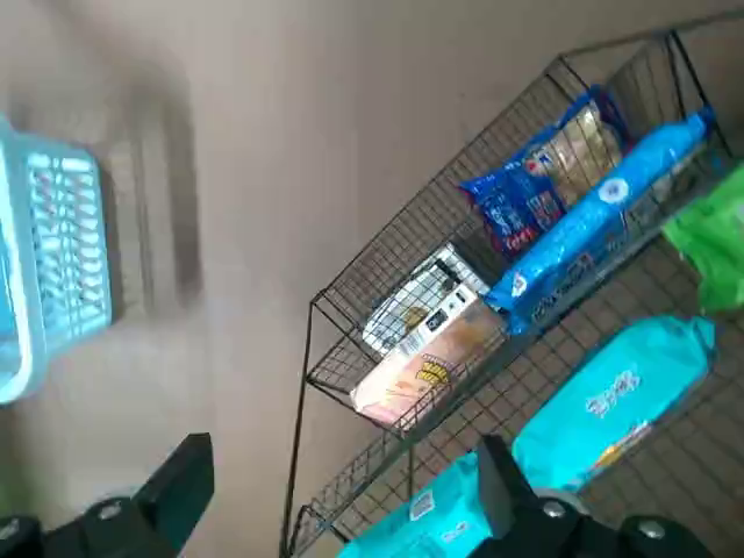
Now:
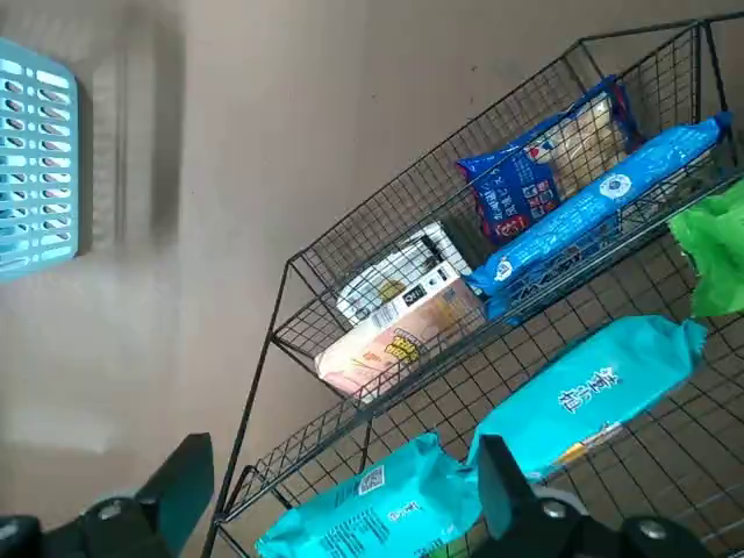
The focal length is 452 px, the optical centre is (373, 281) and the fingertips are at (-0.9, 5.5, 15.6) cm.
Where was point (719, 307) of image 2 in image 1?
[725, 299]
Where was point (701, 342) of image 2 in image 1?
[712, 337]
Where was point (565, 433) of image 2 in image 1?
[597, 437]
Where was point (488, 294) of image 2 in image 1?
[508, 311]
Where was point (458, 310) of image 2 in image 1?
[481, 330]
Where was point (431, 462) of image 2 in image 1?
[475, 480]
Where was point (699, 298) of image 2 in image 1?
[705, 294]
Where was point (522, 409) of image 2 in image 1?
[553, 420]
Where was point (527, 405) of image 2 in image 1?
[557, 415]
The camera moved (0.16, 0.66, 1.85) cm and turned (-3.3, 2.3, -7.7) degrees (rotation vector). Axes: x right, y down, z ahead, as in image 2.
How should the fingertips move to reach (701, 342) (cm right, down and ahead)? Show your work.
In image 1: (712, 337)
Lens distortion: small
With the camera's turn undone = (712, 337) rotated by (3.3, -2.3, 7.7) degrees = (674, 352)
Shift in x = 674 - 701 = -27 px
Pixels from centre = 674 - 373 = 301 px
Depth = (focal length * move right - pixels from centre * move ahead) / shift = (452 * 0.16 - 301 * 1.85) / (-27) = (72.32 - 556.85) / (-27) = -484.53 / (-27) = 17.9 cm
Right of the camera ~ 13.1 cm
Down from the camera ~ 2.5 cm
From the fingertips = (right, down, depth) - fingertips = (13.1, 2.5, 17.9) - (-0.9, 5.5, 15.6) = (14.0, -3.0, 2.3) cm
Would the fingertips close on that exact spot? no
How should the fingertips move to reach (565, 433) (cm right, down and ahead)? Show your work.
In image 1: (597, 437)
Lens distortion: small
With the camera's turn undone = (597, 437) rotated by (3.3, -2.3, 7.7) degrees = (551, 432)
Shift in x = 551 - 565 = -14 px
Pixels from centre = 551 - 373 = 178 px
Depth = (focal length * move right - pixels from centre * move ahead) / shift = (452 * 0.16 - 178 * 1.85) / (-14) = (72.32 - 329.3) / (-14) = -256.98 / (-14) = 18.4 cm
Right of the camera = (x - centre x) * depth / focal length = (565 - 373) * 18.4 / 452 = 7.8 cm
Down from the camera = (y - centre y) * depth / focal length = (433 - 281) * 18.4 / 452 = 6.2 cm
From the fingertips = (right, down, depth) - fingertips = (7.8, 6.2, 18.4) - (-0.9, 5.5, 15.6) = (8.7, 0.7, 2.8) cm
Would the fingertips close on that exact spot? no
